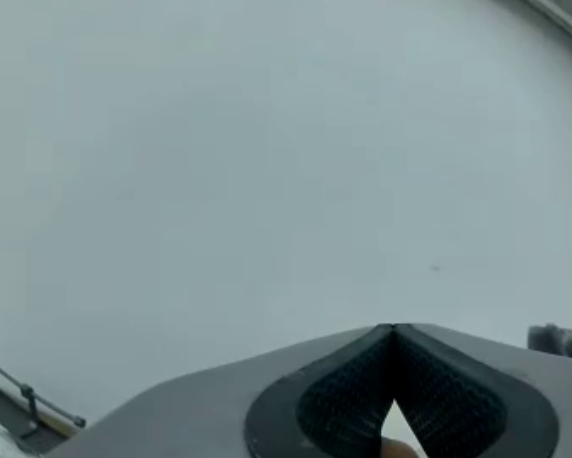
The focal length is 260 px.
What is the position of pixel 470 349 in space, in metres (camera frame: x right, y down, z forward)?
(0.060, 0.045, 0.071)

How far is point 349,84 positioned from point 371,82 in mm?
57

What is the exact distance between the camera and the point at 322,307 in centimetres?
42.6

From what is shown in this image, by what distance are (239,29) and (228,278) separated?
55.1 centimetres

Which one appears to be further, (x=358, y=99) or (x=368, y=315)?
(x=358, y=99)

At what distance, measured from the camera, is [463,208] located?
1.510ft

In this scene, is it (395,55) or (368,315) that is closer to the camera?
(368,315)

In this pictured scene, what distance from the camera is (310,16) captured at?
0.550 meters

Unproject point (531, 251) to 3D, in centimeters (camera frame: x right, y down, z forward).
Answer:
(58.7, 7.5, 43.9)

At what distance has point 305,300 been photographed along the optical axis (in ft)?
1.405

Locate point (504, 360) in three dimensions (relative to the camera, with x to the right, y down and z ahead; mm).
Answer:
(65, 46, 58)

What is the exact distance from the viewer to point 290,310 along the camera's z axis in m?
0.425

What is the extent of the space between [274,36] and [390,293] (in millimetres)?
624

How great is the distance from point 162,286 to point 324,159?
1.158 feet

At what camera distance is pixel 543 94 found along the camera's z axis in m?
0.533

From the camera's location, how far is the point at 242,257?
44.0 centimetres

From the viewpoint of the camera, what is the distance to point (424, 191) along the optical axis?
0.467m

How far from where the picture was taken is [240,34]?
0.532 m

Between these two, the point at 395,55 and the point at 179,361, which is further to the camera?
the point at 395,55

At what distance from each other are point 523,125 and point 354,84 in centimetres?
55.3

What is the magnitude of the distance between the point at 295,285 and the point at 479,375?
38.1 centimetres
